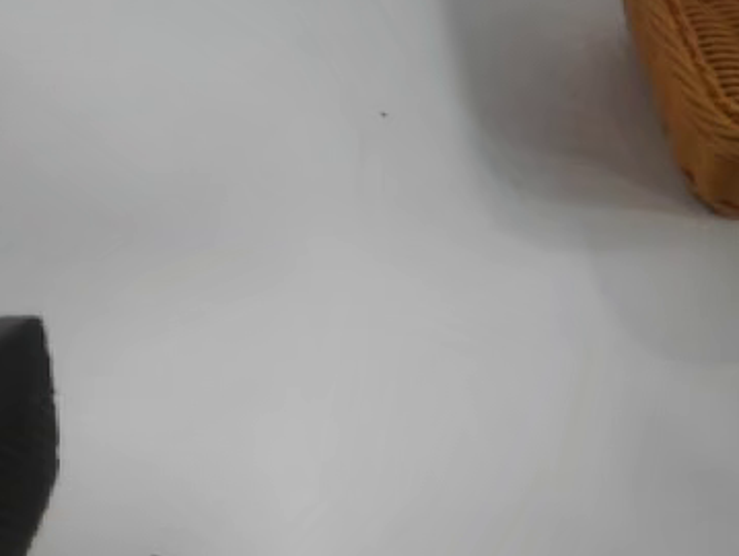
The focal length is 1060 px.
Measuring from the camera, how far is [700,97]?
1.278 ft

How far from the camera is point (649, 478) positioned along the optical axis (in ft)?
1.311

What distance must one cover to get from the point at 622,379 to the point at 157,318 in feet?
0.602

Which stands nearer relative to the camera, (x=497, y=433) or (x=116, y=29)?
(x=497, y=433)

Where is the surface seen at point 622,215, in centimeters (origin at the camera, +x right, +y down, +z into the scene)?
(11.0, -2.7, 46.0)

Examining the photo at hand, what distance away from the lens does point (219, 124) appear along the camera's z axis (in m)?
0.480

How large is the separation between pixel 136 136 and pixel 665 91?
0.759 ft

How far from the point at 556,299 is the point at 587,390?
1.60 inches

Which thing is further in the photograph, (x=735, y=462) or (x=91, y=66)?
(x=91, y=66)

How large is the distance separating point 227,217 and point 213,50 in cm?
9.9

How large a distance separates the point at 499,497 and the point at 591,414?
49mm

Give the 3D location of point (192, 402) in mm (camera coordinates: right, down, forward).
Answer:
(-66, 46, 409)

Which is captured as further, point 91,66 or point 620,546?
point 91,66

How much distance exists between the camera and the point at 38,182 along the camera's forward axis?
0.460 metres

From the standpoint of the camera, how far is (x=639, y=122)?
1.601 ft

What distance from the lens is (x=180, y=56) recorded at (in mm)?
502

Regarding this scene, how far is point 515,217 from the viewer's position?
0.457 meters

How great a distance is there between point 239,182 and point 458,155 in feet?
0.318

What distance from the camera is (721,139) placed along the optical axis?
0.383 meters

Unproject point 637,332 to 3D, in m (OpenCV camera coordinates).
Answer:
(0.108, 0.022, 0.430)

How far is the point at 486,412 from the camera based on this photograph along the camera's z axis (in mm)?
411
